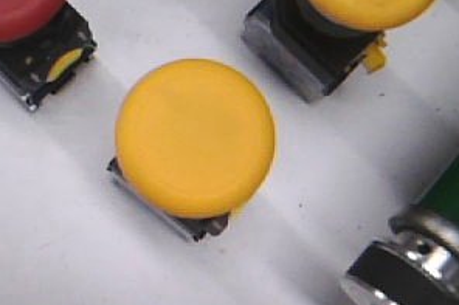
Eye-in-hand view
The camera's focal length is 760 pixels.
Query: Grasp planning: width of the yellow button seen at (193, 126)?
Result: 3.8 cm
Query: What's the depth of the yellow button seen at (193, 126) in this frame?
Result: 18.0 cm
